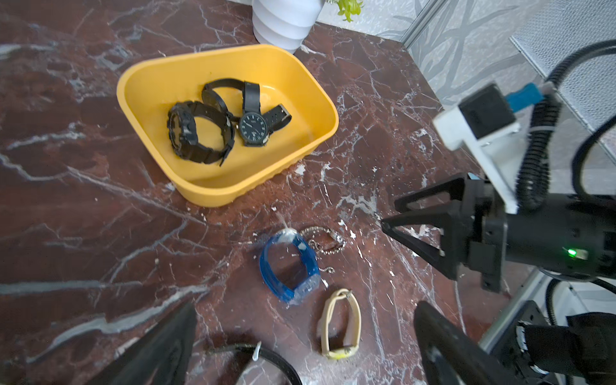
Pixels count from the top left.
To line up with the dark-faced watch at (x=253, y=126), should the gripper head left or head right? Return JSON. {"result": "left"}
Given a maximum fingertip travel of 40cm, is the chunky black watch at (x=192, y=132) within reach of the gripper? Return JSON. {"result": true}
Suppose the gripper extends 10cm forward. Do the fingertips end up short of the point level with the dark-faced watch at (x=253, y=126)? Return JSON. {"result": true}
